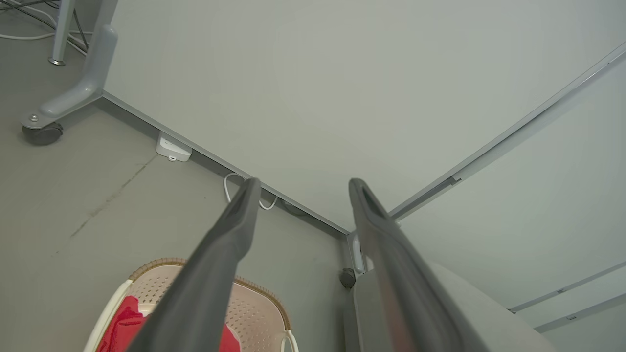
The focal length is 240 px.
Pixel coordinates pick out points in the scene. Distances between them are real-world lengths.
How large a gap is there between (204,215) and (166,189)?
12.3cm

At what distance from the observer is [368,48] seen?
553mm

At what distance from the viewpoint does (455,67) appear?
0.577m

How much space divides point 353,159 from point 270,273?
0.414m

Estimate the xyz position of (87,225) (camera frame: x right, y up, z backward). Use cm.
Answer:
(-45.6, -11.4, -46.3)

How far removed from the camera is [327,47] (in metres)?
0.551

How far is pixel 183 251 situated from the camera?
0.559 m

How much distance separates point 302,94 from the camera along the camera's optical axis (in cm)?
61.6

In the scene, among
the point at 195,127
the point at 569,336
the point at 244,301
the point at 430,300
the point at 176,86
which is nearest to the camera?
the point at 430,300

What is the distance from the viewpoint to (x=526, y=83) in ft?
1.966

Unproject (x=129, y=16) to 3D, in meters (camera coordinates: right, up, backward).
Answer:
(-0.406, 0.337, -0.507)

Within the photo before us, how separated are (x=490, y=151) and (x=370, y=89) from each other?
17.48 inches

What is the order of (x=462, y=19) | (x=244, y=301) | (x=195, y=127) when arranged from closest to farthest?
1. (x=244, y=301)
2. (x=462, y=19)
3. (x=195, y=127)

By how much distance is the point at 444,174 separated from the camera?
77.6 cm

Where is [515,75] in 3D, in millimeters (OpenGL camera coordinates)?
(514, 237, -587)

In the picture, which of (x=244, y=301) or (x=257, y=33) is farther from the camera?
(x=257, y=33)

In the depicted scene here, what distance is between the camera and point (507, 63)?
1.872 feet

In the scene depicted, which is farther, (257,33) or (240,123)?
(240,123)

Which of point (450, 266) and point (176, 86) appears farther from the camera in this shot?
point (450, 266)

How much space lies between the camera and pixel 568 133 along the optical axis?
674mm

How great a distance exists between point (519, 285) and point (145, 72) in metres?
1.792

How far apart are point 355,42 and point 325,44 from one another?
0.229 ft

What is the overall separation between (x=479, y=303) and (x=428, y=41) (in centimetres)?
65.3
